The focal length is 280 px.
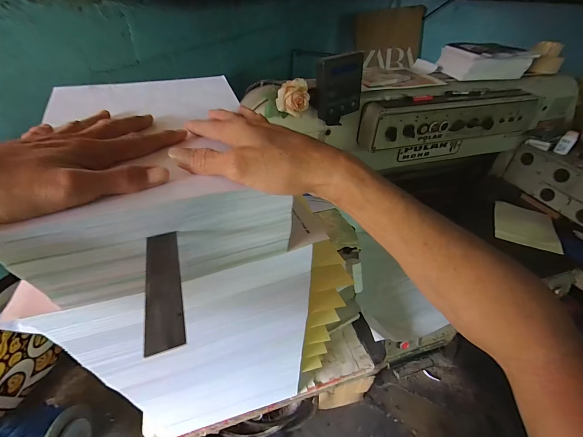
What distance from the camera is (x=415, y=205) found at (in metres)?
0.217

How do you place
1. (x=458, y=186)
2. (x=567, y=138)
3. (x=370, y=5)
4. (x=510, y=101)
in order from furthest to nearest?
(x=370, y=5) → (x=458, y=186) → (x=567, y=138) → (x=510, y=101)

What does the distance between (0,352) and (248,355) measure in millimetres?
715

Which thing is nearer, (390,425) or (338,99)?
(338,99)

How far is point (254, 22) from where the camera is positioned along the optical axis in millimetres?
1737

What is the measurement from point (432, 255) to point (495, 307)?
6.4cm

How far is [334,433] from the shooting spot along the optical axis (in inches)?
52.80

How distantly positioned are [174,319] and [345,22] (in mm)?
2659

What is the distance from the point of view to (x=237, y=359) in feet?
1.638

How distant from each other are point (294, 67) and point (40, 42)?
6.685ft

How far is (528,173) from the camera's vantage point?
115.5 centimetres

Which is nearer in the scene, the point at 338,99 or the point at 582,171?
the point at 338,99

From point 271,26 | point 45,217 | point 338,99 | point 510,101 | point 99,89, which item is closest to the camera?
point 45,217

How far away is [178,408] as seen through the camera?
59.7 centimetres

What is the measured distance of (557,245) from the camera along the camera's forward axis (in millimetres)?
1104

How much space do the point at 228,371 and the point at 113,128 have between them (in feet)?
1.554

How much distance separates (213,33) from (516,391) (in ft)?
6.010

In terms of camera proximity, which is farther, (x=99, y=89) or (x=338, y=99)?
(x=338, y=99)

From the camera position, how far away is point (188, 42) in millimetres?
1400

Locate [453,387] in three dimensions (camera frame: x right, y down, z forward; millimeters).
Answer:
(866, 906, 1488)

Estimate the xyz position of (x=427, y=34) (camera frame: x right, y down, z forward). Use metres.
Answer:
(1.084, -1.467, 2.213)

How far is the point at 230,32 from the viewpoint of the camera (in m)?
1.628

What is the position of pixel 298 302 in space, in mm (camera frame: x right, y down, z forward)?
(9, 118, 393)
